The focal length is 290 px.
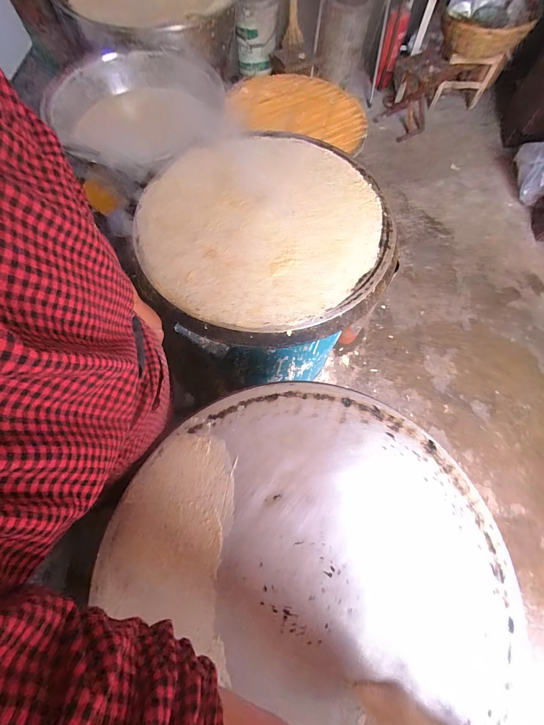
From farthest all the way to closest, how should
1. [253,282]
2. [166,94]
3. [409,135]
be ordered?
[409,135]
[166,94]
[253,282]

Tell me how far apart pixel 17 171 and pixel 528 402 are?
1.77m

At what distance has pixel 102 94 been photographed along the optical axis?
3.539ft

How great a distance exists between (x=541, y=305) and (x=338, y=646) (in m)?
1.79

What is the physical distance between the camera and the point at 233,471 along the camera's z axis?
48.3cm

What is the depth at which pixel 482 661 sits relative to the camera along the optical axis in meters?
0.40

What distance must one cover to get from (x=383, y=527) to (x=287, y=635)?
20.6 cm

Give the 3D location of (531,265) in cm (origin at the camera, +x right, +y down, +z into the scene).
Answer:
(137.4, -50.8, 158.4)

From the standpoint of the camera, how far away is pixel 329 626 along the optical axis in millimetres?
400

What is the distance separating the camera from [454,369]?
4.508 feet

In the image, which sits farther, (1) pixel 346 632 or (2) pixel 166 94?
(2) pixel 166 94

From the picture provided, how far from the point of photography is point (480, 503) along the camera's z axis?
1.573 ft

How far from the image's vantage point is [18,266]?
18.7 cm

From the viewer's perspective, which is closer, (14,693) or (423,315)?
(14,693)

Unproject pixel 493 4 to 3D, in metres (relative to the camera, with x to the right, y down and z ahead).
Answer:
(1.204, -1.945, 1.677)

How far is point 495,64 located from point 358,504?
8.363ft

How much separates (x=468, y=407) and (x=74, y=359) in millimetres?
1512

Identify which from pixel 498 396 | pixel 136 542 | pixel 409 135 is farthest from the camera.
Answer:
pixel 409 135

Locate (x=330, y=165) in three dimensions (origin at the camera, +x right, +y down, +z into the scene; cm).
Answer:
(15.4, -51.5, 78.6)

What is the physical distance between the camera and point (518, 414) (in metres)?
1.31

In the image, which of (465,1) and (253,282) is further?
(465,1)

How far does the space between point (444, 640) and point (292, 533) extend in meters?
0.26

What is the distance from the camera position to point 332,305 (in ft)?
2.09
